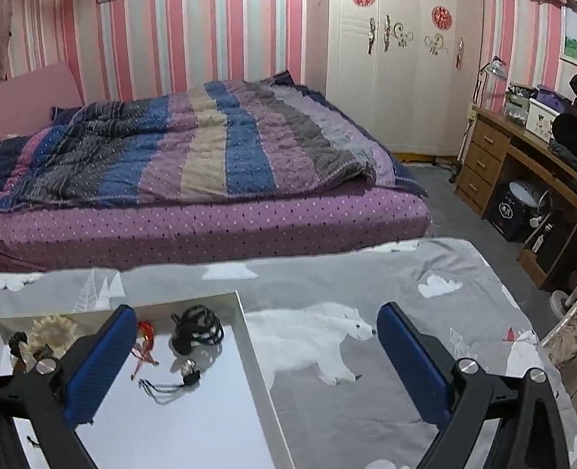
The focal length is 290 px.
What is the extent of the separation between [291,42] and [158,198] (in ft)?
7.039

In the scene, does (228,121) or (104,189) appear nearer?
(104,189)

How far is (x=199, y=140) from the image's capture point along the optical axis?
1254 mm

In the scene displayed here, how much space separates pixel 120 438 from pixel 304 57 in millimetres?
2830

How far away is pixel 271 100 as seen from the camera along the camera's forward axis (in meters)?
1.821

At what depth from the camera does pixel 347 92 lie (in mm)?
2057

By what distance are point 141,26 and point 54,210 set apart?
202.9cm

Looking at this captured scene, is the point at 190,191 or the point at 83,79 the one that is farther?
the point at 83,79

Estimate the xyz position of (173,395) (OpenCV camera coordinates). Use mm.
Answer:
(-107, 161, 240)

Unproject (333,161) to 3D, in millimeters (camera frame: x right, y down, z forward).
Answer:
(170, -269, 1059)

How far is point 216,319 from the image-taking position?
0.289 m

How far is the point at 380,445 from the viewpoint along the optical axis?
0.218 meters

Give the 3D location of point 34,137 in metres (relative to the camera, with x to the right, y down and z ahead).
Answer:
(-1.343, -0.508, 1.058)

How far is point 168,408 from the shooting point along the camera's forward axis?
0.228 metres

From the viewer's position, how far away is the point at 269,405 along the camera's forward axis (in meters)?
0.223

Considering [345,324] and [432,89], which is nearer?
[345,324]

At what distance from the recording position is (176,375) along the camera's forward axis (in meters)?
0.257

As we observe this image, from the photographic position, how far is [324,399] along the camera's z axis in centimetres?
25.6

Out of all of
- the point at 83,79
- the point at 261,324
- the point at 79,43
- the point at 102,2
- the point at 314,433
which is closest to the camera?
the point at 314,433

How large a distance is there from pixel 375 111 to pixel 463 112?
39.63 inches

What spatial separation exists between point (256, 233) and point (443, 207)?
1669 mm

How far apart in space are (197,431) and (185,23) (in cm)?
274.1

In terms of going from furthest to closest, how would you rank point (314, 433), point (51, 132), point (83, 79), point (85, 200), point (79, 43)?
point (83, 79)
point (79, 43)
point (51, 132)
point (85, 200)
point (314, 433)
